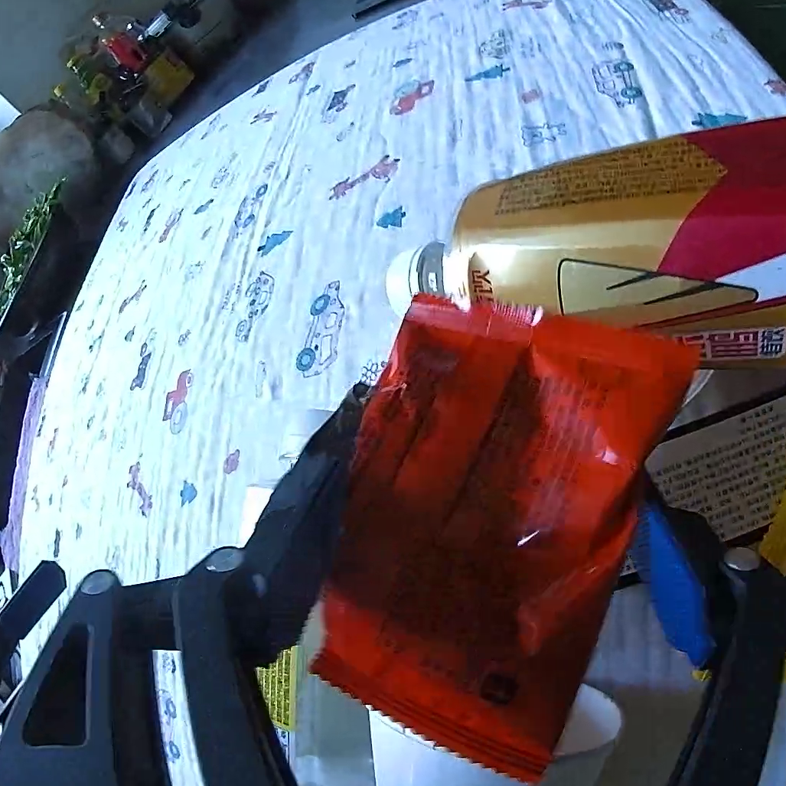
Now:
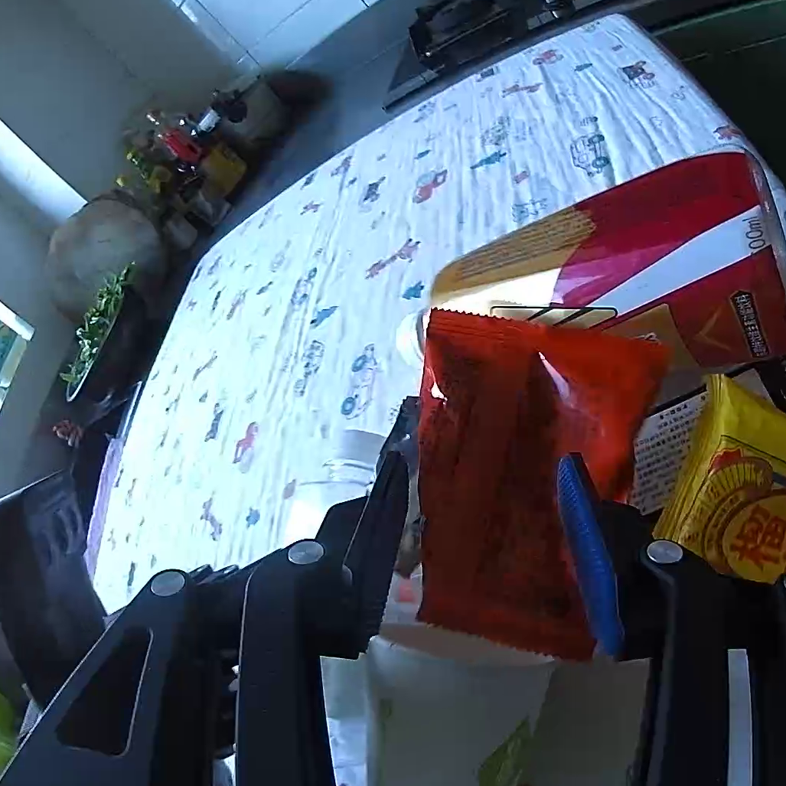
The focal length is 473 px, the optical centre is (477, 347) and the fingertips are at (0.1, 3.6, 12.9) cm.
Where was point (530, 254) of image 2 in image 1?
[624, 191]
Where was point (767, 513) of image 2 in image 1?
out of view
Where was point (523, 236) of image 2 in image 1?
[604, 165]
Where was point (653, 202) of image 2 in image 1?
out of view
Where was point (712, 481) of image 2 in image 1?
out of view
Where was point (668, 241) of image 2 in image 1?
out of view
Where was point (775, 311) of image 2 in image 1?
out of view
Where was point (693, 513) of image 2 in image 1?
out of view
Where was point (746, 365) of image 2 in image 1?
out of view
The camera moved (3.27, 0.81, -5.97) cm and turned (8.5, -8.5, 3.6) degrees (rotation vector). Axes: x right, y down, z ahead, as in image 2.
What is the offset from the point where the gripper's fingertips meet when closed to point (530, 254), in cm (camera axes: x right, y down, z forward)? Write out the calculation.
Match in image 1: (624, 191)
Lens distortion: significant, but it mostly cancels in the depth
With the camera's turn undone = (624, 191) rotated by (-8.5, 8.5, -3.6) degrees = (689, 248)
Disparity in x = 689 − 530 = 159 px
Pixels from centre = 689 − 477 = 212 px
Depth = (focal length × move right − pixels from centre × move ahead) / disparity = (473 × 3.27 − 212 × (-5.97)) / 159 = (1546.71 − (-1265.64)) / 159 = 2812.35 / 159 = 17.7 cm
Right of the camera = (x − centre x) × depth / focal length = (530 − 477) × 17.7 / 473 = 2.0 cm
Down from the camera = (y − centre y) × depth / focal length = (254 − 347) × 17.7 / 473 = -3.5 cm
Offset = (right, down, depth) − fingertips = (2.0, -3.5, 17.7) − (0.1, 3.6, 12.9) = (1.9, -7.1, 4.8) cm
Between the fingers? no
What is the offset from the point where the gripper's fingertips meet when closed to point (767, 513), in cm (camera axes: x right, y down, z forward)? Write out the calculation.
Match in image 1: out of view, so can't triangulate
Estimated depth ≈ 11.8 cm
Right of the camera ≈ 8.8 cm
Down from the camera ≈ 5.1 cm
Offset = (right, down, depth) − fingertips = (8.8, 5.1, 11.8) − (0.1, 3.6, 12.9) = (8.7, 1.5, -1.1) cm
Between the fingers? no
